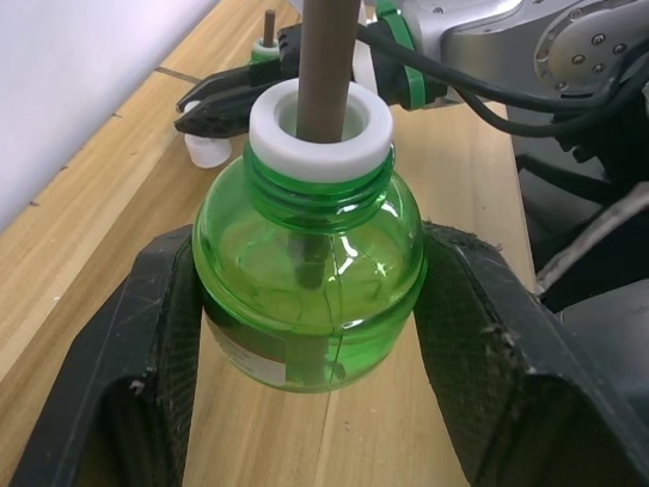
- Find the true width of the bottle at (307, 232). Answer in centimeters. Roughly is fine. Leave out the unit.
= 4
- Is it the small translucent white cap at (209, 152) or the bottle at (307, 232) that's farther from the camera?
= small translucent white cap
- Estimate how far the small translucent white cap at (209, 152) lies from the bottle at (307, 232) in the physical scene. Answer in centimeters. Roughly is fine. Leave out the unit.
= 23
